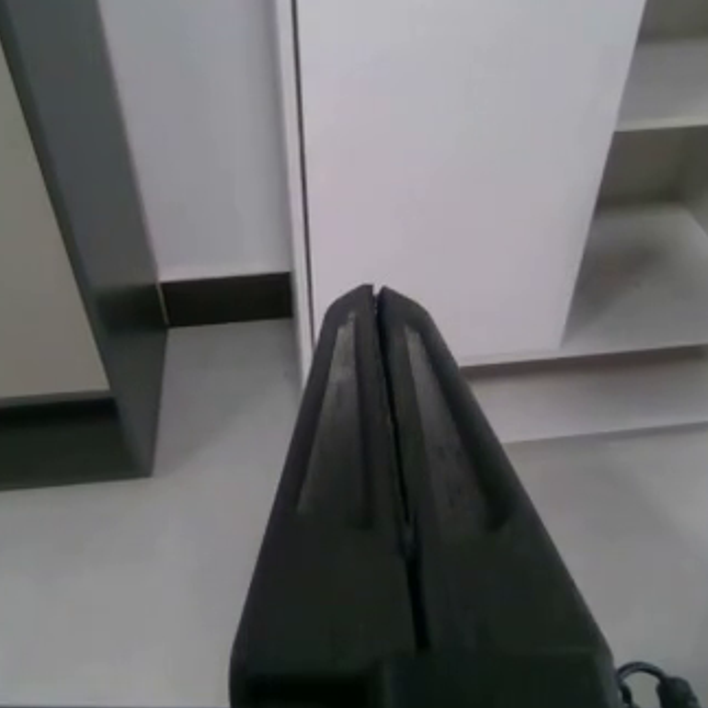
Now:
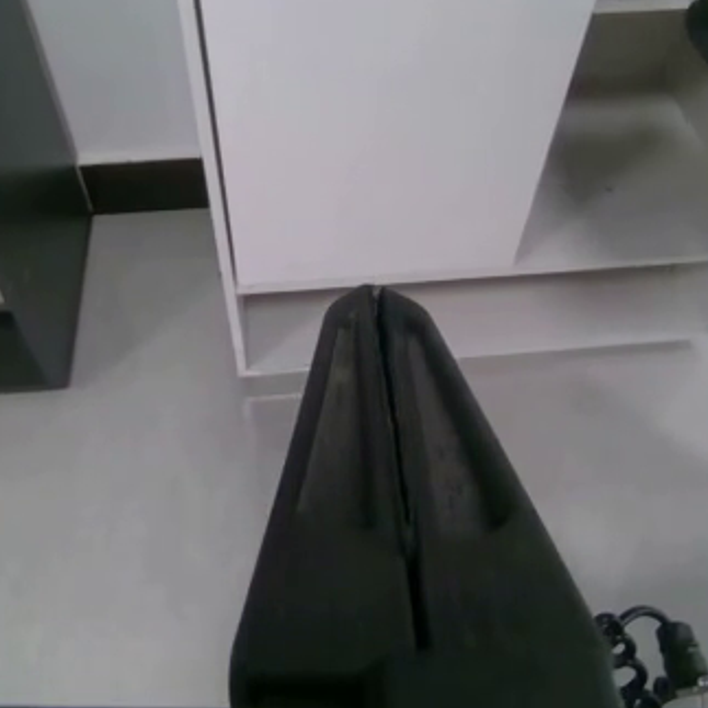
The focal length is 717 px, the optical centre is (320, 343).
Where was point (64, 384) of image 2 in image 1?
[148, 473]
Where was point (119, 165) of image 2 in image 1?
[195, 281]
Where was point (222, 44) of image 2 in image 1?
[315, 160]
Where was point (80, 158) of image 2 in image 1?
[160, 276]
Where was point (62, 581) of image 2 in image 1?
[152, 652]
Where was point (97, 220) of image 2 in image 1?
[172, 332]
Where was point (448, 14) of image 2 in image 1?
[496, 131]
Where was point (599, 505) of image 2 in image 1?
[659, 572]
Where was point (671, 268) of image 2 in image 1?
[701, 356]
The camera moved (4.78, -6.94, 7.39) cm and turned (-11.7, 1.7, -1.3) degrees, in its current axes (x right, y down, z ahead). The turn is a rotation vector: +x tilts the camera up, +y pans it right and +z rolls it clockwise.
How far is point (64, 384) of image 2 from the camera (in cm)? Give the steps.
Match in image 1: (148, 473)
Lens distortion: small
Corrected for the turn = (148, 473) rotated by (11.7, -1.7, 1.3) degrees = (127, 321)
Parallax in x = 127 - 64 = 63 px
Pixels from centre = 127 - 320 = -193 px
Depth = (focal length * move right - pixels from centre * move ahead) / parallax = (717 * 4.78 - (-193) * 7.39) / 63 = (3427.26 - (-1426.27)) / 63 = 4853.53 / 63 = 77.0 cm
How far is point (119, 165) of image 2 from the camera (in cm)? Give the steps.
Match in image 1: (195, 281)
Lens distortion: small
Corrected for the turn = (195, 281) rotated by (11.7, -1.7, 1.3) degrees = (171, 125)
Parallax in x = 171 - 119 = 52 px
Pixels from centre = 171 - 320 = -149 px
Depth = (focal length * move right - pixels from centre * move ahead) / parallax = (717 * 4.78 - (-149) * 7.39) / 52 = (3427.26 - (-1101.11)) / 52 = 4528.37 / 52 = 87.1 cm
